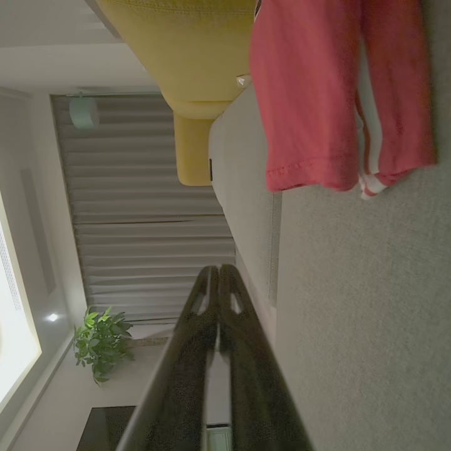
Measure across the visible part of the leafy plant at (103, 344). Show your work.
Actual span ≈ 77.2 cm
Opposite edges: (101, 314), (106, 381)
Span in pixels = √((106 - 101)² + (381 - 314)²) = 67 px
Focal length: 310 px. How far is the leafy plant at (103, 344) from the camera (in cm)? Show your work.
Distance = focal length · actual span / span in pixels = 310 · 77.2 / 67 = 357.2 cm
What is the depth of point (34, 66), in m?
2.059
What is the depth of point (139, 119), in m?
3.610
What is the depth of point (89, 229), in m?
4.042
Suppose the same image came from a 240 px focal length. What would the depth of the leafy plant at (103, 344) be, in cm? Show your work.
Distance = focal length · actual span / span in pixels = 240 · 77.2 / 67 = 276.5 cm
